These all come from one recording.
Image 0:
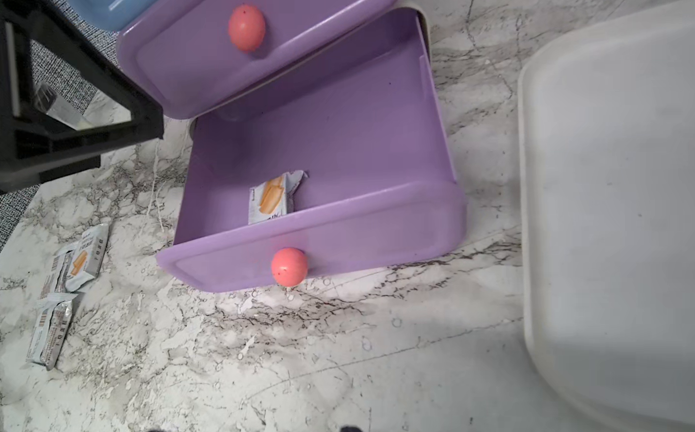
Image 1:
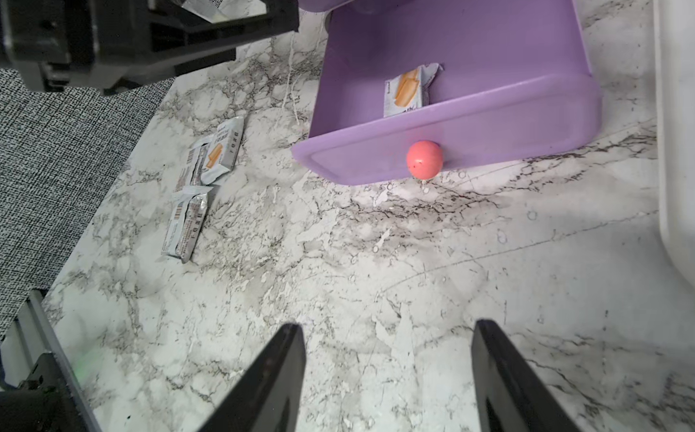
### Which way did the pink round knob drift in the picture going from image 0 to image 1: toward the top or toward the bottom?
Toward the top

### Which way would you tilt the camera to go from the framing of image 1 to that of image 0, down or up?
Up

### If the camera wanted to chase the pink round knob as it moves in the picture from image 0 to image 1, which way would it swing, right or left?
Right

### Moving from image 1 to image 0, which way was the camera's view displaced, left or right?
Right

